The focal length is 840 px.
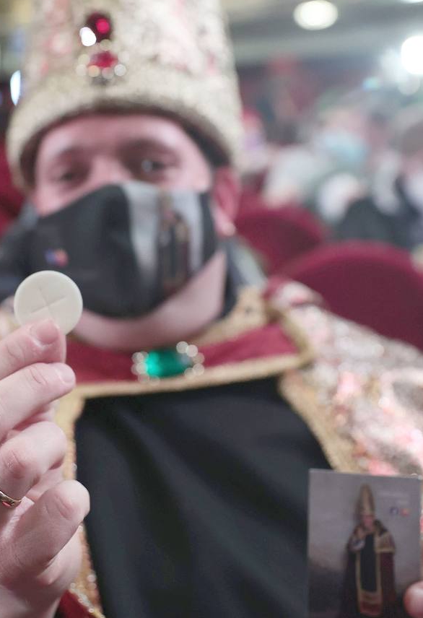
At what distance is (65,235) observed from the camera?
3.30 ft

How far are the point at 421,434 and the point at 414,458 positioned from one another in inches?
2.0

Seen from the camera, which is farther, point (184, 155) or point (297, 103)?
point (297, 103)

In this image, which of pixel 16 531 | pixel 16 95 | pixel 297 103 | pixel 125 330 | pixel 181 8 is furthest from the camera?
pixel 297 103

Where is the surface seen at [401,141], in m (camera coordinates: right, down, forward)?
(0.75, -0.67, 3.34)

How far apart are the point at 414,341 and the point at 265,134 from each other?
3.94 metres

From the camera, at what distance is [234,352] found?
3.85 ft

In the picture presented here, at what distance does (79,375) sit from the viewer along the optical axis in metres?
1.08

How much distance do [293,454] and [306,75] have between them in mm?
8218

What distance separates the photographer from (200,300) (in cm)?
114

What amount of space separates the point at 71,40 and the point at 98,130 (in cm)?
18

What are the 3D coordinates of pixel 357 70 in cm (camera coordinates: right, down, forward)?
(150, -245, 855)

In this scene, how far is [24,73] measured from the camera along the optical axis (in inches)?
47.6

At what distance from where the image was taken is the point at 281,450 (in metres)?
1.09

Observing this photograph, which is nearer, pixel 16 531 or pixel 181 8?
pixel 16 531

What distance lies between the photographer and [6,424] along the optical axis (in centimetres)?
60

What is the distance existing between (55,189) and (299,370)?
42 centimetres

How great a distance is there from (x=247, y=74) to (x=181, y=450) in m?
8.17

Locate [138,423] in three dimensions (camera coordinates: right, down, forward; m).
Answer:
(-0.09, 0.14, 1.07)

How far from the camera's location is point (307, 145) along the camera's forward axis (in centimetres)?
501

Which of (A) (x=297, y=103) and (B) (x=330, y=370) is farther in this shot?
(A) (x=297, y=103)

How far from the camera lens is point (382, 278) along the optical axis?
1.93 m

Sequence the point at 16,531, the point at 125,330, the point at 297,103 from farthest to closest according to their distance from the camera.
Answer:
1. the point at 297,103
2. the point at 125,330
3. the point at 16,531
